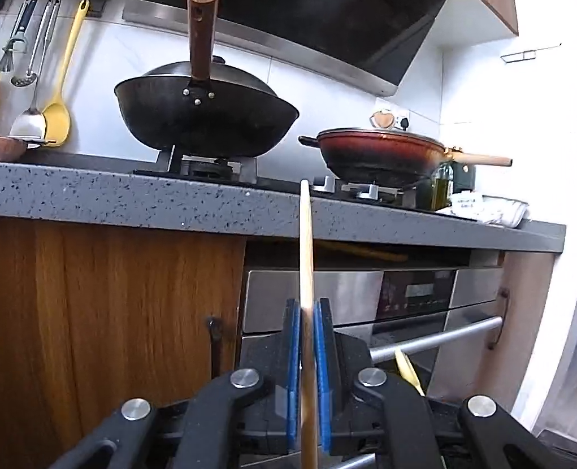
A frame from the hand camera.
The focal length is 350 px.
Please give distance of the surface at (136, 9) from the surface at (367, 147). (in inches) Roughly 26.0 in.
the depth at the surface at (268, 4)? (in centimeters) Roughly 77.3 cm.
